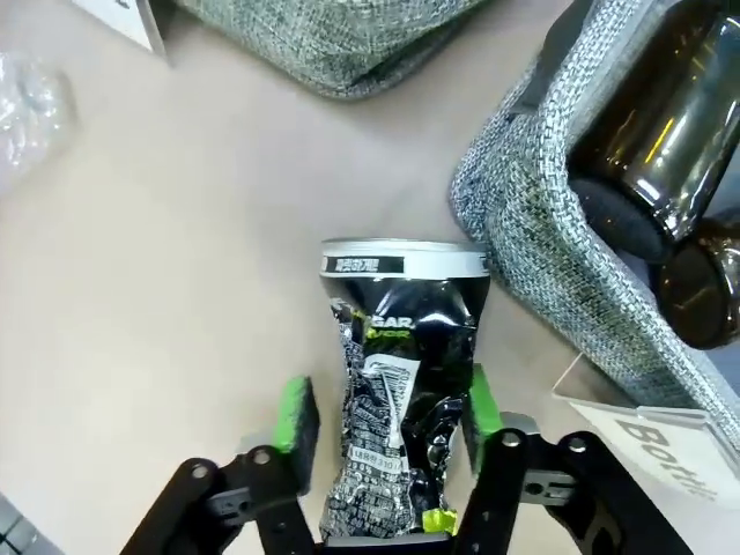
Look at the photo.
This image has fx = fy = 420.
Depth estimate for the point at column 438, row 182, please. 15.7 centimeters from the camera.
what depth is the point at column 280, row 504 at The point at column 280, row 504 sits about 8.7 centimeters away.
Does this frame include the black can? (Y/N) Y
